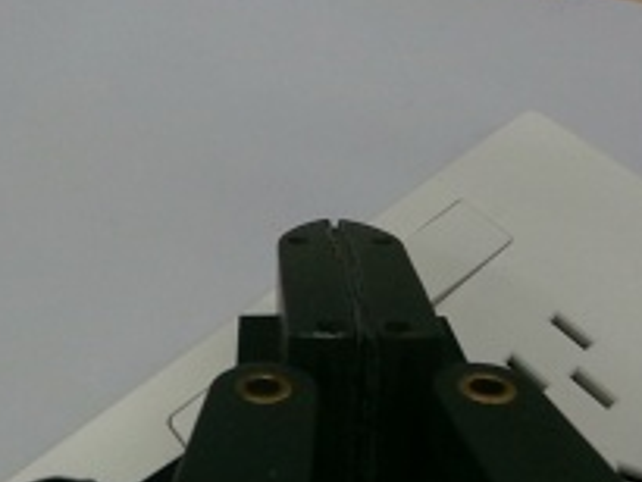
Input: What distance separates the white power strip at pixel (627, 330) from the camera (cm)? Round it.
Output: I'd say 12 cm.
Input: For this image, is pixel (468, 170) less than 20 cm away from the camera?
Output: yes
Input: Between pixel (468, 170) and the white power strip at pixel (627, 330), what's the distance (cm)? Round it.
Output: Somewhere around 4 cm.
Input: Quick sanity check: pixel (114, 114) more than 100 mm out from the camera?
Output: yes
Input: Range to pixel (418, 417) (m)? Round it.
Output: Its depth is about 0.08 m.
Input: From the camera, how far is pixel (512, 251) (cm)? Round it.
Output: Roughly 13 cm.
